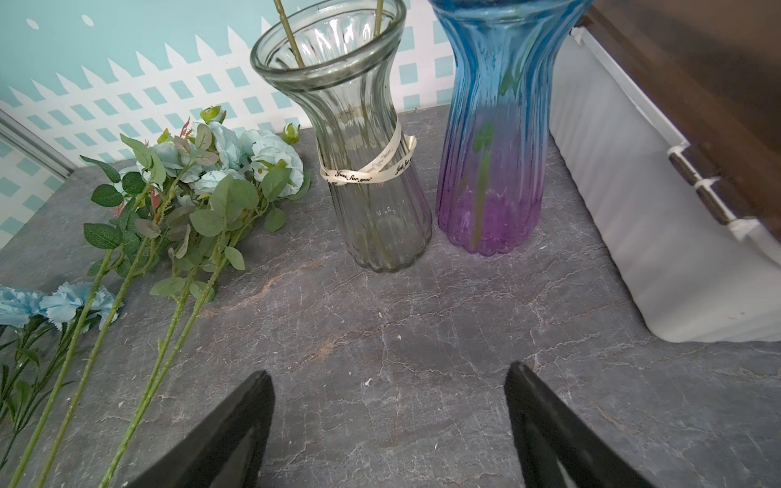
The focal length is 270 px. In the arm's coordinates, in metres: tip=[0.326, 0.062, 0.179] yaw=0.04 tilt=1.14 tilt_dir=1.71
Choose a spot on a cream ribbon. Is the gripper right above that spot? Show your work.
Cream ribbon: pixel (367, 175)
Where the gripper would land: (427, 437)
Error right in the image ≈ -0.021 m
Error up in the image ≈ 0.147 m
Image right, in the arm's axes = (cos(yaw), sin(yaw)) = (cos(0.04), sin(0.04)) = (0.999, 0.040)
Image up, in the arm's axes = (-sin(yaw), cos(yaw)) = (-0.040, 0.999)
Move = error right × image right + error up × image up = -0.021 × (0.999, 0.040) + 0.147 × (-0.040, 0.999) = (-0.027, 0.146) m
Target = tip + move = (0.326, 0.062) + (-0.027, 0.146) = (0.299, 0.208) m
Distance to move = √((-0.027)² + 0.146²) = 0.148 m
Lined up (within 0.02 m)? 0.148 ≥ 0.02, so no
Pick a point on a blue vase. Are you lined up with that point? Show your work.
Blue vase: pixel (505, 36)
Where the gripper would land: (427, 437)
Error right in the image ≈ 0.074 m
Error up in the image ≈ 0.150 m
Image right, in the arm's axes = (cos(yaw), sin(yaw)) = (cos(0.04), sin(0.04)) = (0.999, 0.040)
Image up, in the arm's axes = (-sin(yaw), cos(yaw)) = (-0.040, 0.999)
Move = error right × image right + error up × image up = 0.074 × (0.999, 0.040) + 0.150 × (-0.040, 0.999) = (0.068, 0.153) m
Target = tip + move = (0.326, 0.062) + (0.068, 0.153) = (0.394, 0.215) m
Distance to move = √(0.068² + 0.153²) = 0.167 m
Lined up (within 0.02 m)? 0.167 ≥ 0.02, so no
